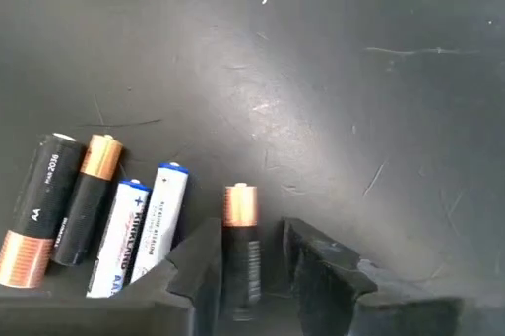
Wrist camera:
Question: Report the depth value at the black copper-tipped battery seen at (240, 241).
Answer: 10 cm

